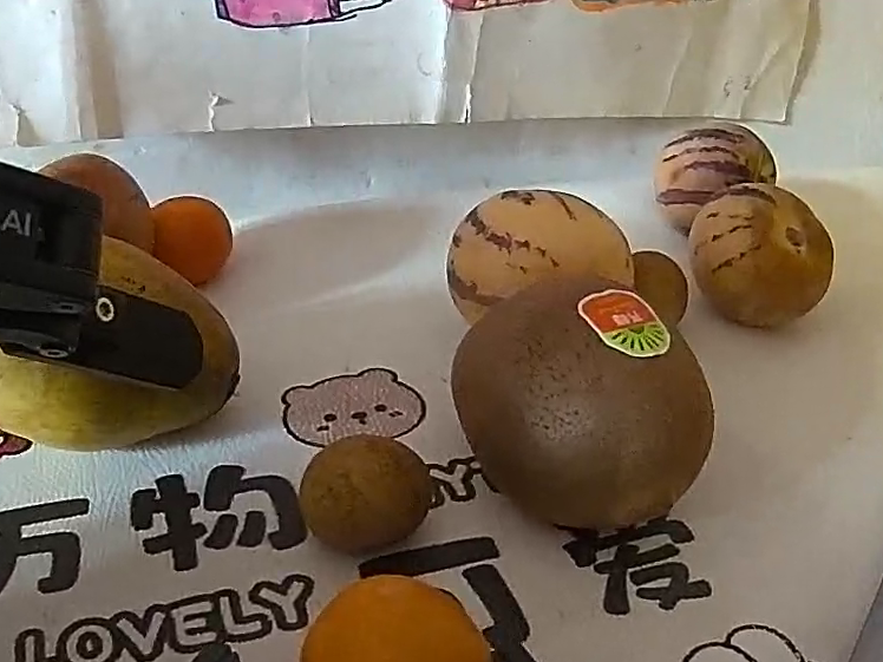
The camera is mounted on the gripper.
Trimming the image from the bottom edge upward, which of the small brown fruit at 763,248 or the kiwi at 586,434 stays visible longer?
The small brown fruit
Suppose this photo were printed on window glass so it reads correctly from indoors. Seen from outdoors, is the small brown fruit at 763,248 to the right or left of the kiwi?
Left
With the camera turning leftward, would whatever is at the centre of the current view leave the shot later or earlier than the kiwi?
Later
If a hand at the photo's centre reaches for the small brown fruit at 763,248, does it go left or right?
Right
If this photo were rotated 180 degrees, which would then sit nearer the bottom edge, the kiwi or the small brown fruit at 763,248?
The small brown fruit
